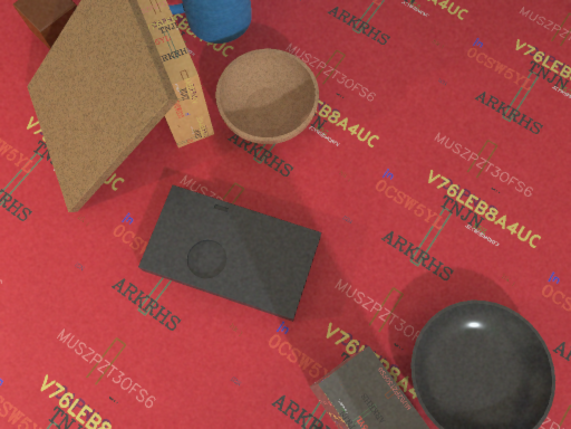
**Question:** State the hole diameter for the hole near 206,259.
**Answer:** approx. 37 millimetres

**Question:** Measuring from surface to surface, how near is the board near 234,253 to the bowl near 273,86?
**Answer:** approx. 64 millimetres

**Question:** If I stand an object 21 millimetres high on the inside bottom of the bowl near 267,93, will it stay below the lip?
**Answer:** yes

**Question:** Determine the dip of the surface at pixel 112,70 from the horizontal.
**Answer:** approx. 45°

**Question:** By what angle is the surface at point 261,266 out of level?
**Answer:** approx. 0°

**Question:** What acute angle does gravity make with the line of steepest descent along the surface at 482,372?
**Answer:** approx. 90°

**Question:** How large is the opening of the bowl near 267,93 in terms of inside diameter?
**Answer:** approx. 95 millimetres

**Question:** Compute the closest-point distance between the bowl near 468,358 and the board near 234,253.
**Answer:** approx. 108 millimetres

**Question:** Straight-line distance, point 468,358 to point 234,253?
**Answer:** approx. 234 millimetres

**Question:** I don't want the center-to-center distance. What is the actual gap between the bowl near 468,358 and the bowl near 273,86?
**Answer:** approx. 212 millimetres

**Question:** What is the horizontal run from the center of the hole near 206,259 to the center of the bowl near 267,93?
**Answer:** approx. 172 millimetres

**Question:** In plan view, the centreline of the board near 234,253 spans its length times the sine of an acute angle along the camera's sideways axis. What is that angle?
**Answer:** approx. 72°

